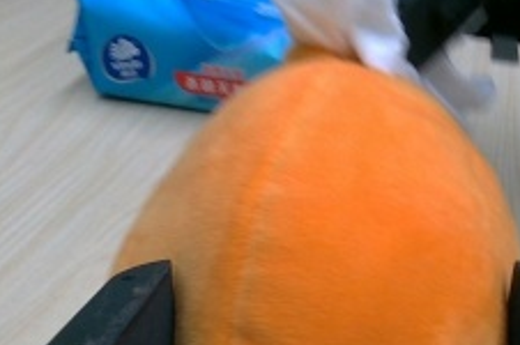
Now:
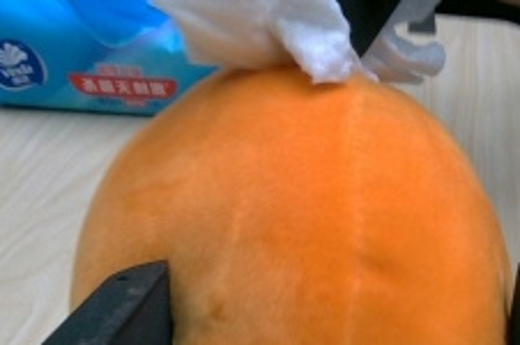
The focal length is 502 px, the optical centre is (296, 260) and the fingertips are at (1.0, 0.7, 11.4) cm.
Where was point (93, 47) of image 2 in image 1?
[201, 48]
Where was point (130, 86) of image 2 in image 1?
[229, 87]
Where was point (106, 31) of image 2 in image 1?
[217, 34]
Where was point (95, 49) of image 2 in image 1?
[203, 50]
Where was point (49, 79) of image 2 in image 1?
[155, 74]
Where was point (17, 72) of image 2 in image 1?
[126, 66]
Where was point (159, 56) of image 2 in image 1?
[263, 61]
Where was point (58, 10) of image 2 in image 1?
[174, 11]
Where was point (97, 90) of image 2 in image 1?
[198, 89]
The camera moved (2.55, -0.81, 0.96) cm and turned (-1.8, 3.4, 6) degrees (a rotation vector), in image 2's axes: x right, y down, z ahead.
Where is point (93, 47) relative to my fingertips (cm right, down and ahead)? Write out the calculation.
In image 1: (201, 48)
Lens distortion: small
Without the rotation = (201, 48) rotated by (1.8, -3.4, -6) degrees = (145, 39)
Disparity in x = 145 − 93 = 52 px
Pixels from centre = 145 − 296 = -151 px
Depth = (focal length × move right − pixels from centre × move ahead) / disparity = (502 × 2.55 − (-151) × 0.96) / 52 = (1280.1 − (-144.96)) / 52 = 1425.06 / 52 = 27.4 cm
Right of the camera ≈ -11.2 cm
Down from the camera ≈ -11.7 cm
From the fingertips = (right, down, depth) − fingertips = (-11.2, -11.7, 27.4) − (1.0, 0.7, 11.4) = (-12.2, -12.4, 16.0) cm
Between the fingers? no
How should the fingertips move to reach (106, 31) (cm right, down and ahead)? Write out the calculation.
In image 1: (217, 34)
Lens distortion: small
Without the rotation = (217, 34) rotated by (1.8, -3.4, -6) degrees = (160, 23)
Disparity in x = 160 − 106 = 54 px
Pixels from centre = 160 − 296 = -136 px
Depth = (focal length × move right − pixels from centre × move ahead) / disparity = (502 × 2.55 − (-136) × 0.96) / 54 = (1280.1 − (-130.56)) / 54 = 1410.66 / 54 = 26.1 cm
Right of the camera ≈ -10.0 cm
Down from the camera ≈ -12.1 cm
From the fingertips = (right, down, depth) − fingertips = (-10.0, -12.1, 26.1) − (1.0, 0.7, 11.4) = (-11.0, -12.8, 14.7) cm
Between the fingers? no
